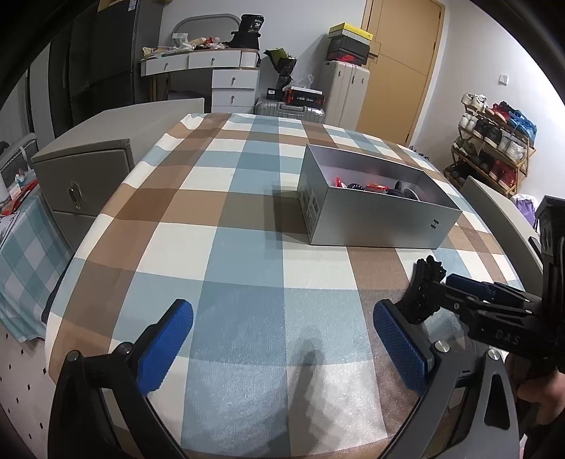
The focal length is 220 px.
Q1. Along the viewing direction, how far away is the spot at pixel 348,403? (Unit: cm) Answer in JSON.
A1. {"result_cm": 10.8}

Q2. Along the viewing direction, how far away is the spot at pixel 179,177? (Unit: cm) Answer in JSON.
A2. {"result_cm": 25.9}

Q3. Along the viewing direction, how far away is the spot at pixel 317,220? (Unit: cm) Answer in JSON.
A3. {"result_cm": 18.5}

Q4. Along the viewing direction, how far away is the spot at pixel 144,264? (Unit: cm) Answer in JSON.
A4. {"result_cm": 15.9}

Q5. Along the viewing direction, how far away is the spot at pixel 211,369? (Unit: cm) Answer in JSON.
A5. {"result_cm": 11.4}

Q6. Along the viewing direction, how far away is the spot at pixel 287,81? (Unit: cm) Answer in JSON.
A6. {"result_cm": 147.9}

